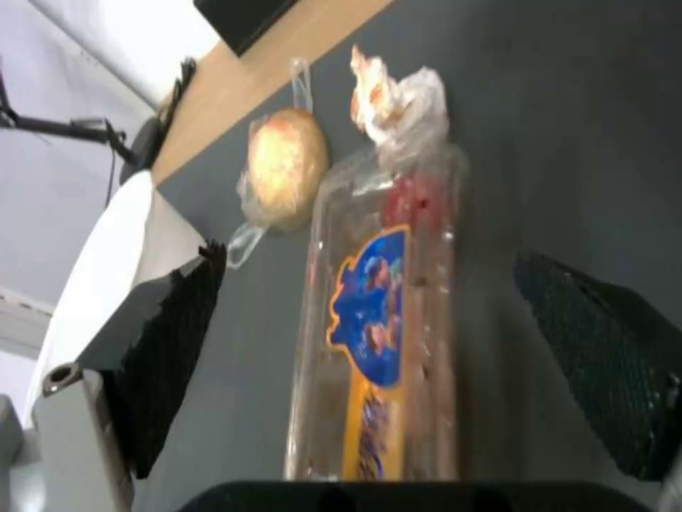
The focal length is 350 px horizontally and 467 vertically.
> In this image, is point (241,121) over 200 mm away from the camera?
yes
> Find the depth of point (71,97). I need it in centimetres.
It's 84.0 cm away.
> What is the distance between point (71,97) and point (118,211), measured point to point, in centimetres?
About 63.4 cm.
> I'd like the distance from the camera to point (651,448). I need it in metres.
That's 0.069 m.
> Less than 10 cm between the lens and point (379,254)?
no
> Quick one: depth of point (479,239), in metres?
About 0.203 m.
